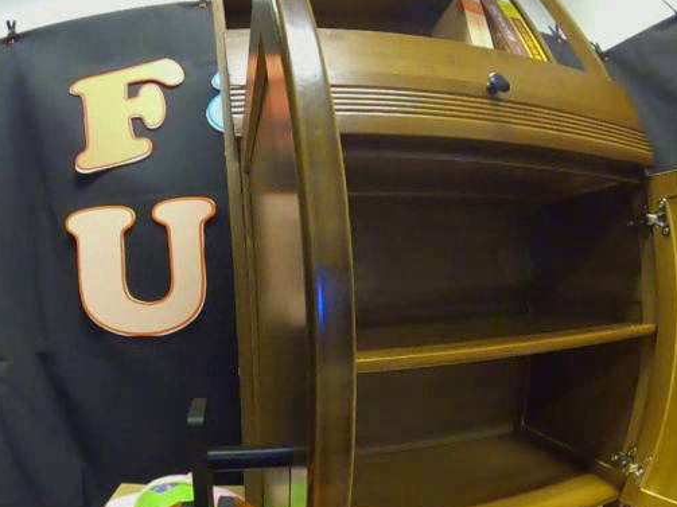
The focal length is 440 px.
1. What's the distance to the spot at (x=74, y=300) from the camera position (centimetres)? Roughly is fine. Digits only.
78
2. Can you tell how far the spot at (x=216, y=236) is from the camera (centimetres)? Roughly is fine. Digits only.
83
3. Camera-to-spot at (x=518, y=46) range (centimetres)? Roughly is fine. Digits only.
63
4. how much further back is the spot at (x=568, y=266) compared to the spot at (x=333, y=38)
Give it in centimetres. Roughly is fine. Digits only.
29
